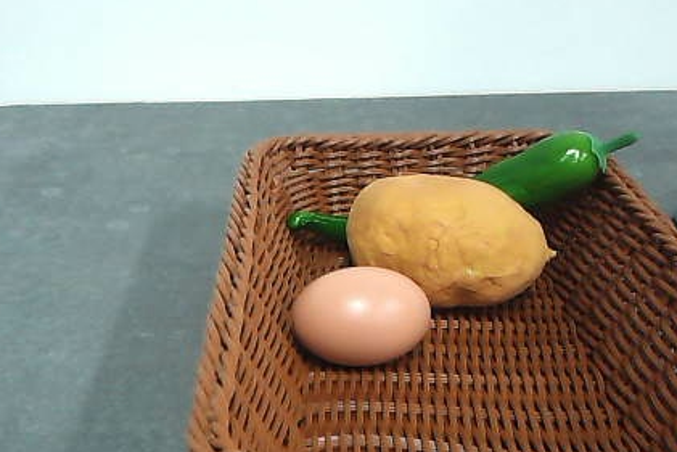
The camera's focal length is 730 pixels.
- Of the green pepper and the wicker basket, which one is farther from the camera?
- The green pepper is the farther one.
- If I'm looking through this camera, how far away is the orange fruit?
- Estimated at 32.5 centimeters.
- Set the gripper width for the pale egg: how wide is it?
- Best guess: 5.9 centimeters.
